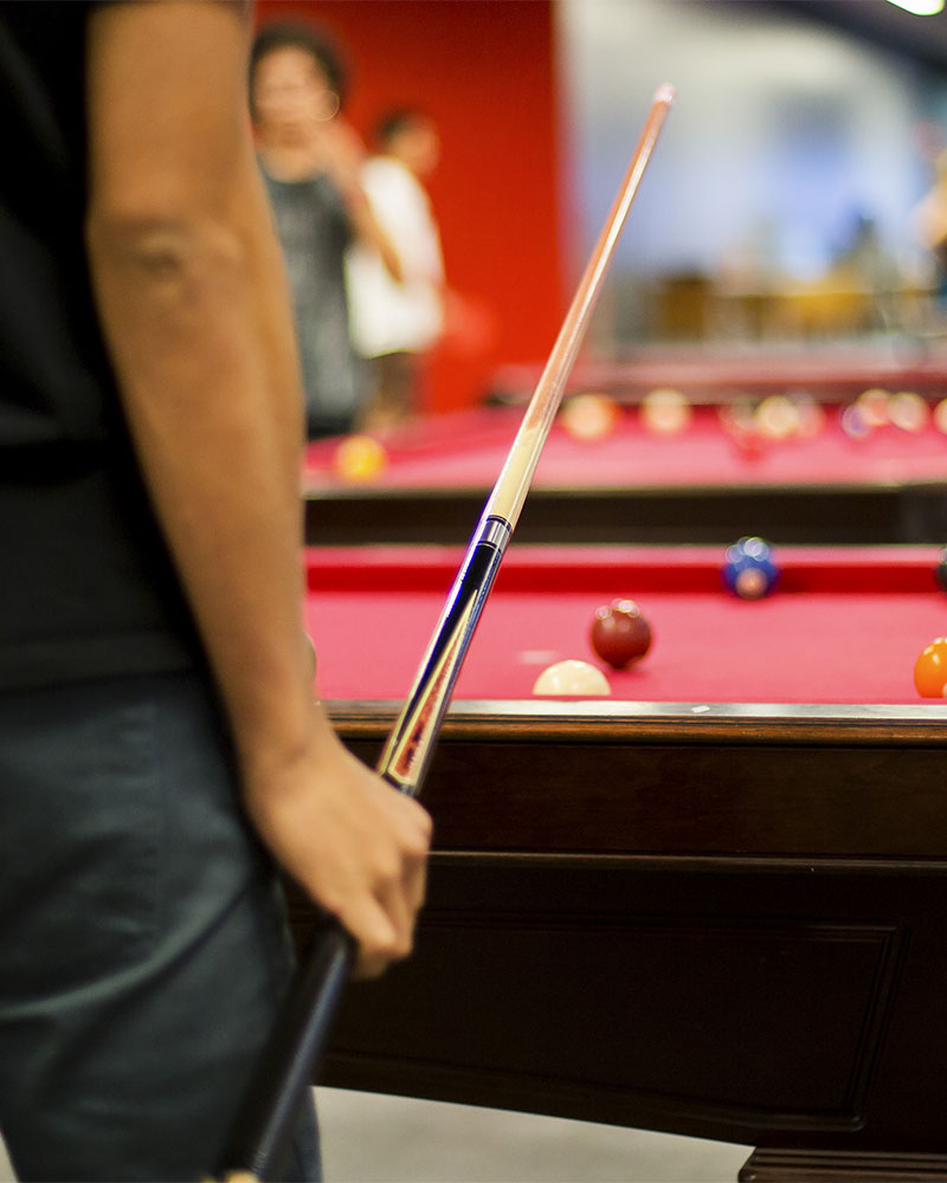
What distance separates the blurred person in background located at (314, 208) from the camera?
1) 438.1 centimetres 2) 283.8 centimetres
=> 1) 438.1 centimetres
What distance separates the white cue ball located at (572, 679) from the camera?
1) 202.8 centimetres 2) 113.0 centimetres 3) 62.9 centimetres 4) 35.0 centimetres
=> 1) 202.8 centimetres
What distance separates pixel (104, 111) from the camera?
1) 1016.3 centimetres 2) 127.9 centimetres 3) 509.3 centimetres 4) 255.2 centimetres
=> 2) 127.9 centimetres
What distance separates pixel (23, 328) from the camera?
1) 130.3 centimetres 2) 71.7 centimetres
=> 1) 130.3 centimetres
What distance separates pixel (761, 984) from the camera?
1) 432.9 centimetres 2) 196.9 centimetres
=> 2) 196.9 centimetres
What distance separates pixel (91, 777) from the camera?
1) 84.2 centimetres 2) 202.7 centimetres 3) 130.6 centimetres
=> 3) 130.6 centimetres
